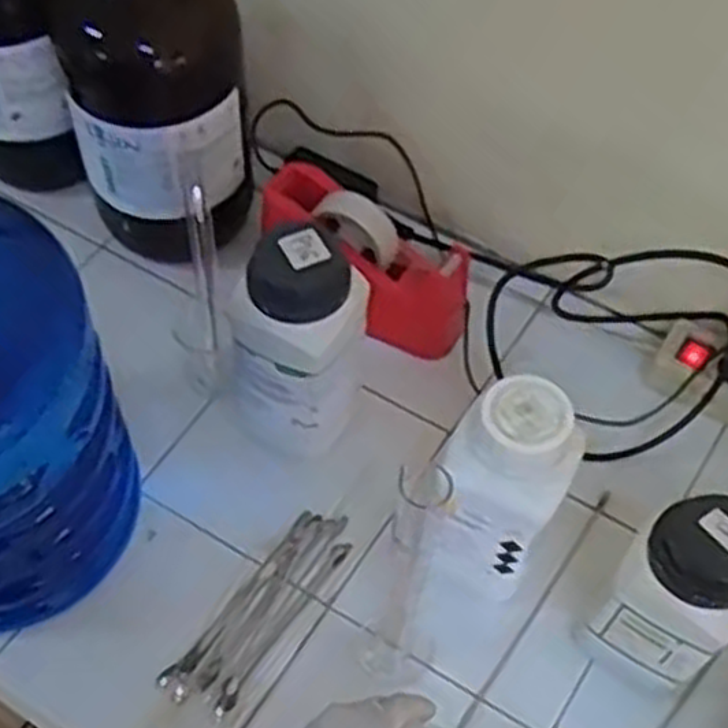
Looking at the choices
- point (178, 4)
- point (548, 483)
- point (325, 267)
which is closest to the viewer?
point (548, 483)

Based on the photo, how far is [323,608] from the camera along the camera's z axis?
765 millimetres

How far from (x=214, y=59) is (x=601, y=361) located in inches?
17.34

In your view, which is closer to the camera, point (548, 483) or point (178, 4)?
point (548, 483)

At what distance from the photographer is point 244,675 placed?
0.723m

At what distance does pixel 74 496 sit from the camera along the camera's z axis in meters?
0.671

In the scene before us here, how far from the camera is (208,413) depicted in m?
0.865

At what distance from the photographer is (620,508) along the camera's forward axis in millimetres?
827

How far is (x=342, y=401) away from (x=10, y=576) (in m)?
0.323

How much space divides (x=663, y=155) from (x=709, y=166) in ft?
0.128

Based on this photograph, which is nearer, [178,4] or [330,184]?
[178,4]

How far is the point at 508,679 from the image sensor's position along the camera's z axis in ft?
2.427

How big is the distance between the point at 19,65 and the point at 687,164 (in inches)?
23.22

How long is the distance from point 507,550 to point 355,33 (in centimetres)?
51.6

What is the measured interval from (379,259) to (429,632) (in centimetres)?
34.2

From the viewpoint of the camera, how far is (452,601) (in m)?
0.774

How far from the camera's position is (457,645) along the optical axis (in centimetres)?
75.3

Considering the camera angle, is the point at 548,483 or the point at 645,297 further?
the point at 645,297

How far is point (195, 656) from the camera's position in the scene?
729mm

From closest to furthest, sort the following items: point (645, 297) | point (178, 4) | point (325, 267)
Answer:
point (325, 267)
point (178, 4)
point (645, 297)

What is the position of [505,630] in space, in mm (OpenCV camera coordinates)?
(115, 219, 767)

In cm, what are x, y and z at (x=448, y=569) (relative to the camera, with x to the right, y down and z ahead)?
(6.9, 17.3, 78.8)

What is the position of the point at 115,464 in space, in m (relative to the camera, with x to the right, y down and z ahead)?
(-0.193, 0.080, 0.730)
